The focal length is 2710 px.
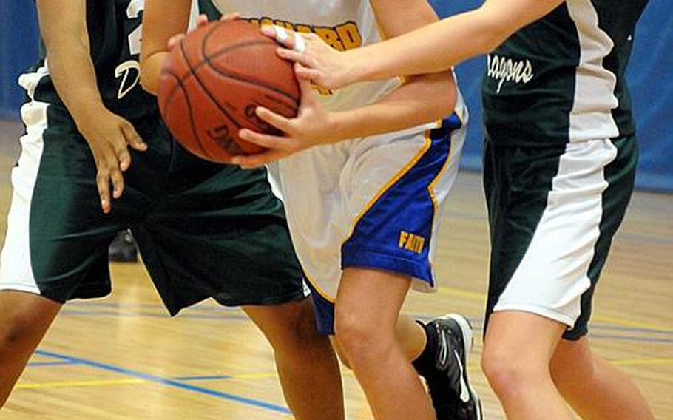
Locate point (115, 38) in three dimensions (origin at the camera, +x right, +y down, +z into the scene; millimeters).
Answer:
(-555, -429, 6791)

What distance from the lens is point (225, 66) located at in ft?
16.1

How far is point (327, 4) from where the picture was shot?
5860mm

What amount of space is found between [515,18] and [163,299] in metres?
2.16

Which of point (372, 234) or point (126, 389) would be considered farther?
point (126, 389)

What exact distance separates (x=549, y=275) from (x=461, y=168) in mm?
20801

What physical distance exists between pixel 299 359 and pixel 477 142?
737 inches

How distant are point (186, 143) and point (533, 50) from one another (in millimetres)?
1147

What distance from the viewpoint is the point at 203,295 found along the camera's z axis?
7052 mm

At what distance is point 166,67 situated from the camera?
510 centimetres

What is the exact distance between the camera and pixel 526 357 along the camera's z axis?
552 centimetres

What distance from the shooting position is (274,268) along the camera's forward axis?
272 inches

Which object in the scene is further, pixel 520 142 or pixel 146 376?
pixel 146 376

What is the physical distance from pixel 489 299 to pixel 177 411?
2268 mm

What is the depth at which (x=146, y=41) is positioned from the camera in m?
5.97

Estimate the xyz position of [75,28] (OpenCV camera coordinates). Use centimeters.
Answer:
(-63, -44, 650)

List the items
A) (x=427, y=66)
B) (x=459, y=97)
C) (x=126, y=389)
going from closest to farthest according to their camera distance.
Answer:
(x=427, y=66) → (x=459, y=97) → (x=126, y=389)

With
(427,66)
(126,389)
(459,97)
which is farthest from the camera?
(126,389)

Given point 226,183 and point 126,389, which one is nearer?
point 226,183

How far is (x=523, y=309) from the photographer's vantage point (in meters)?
5.62

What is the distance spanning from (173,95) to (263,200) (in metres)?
2.04

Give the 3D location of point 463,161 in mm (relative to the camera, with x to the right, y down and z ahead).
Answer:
(1227, -469, 26237)

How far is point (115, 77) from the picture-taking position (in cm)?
678
